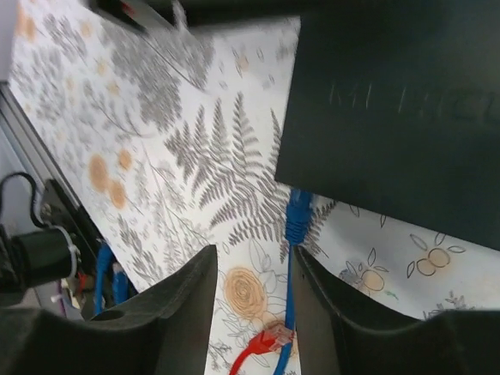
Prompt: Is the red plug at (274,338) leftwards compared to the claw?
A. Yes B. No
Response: B.

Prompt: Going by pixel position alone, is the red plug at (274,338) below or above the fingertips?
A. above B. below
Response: B.

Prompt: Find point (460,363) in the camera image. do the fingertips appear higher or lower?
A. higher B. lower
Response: A.

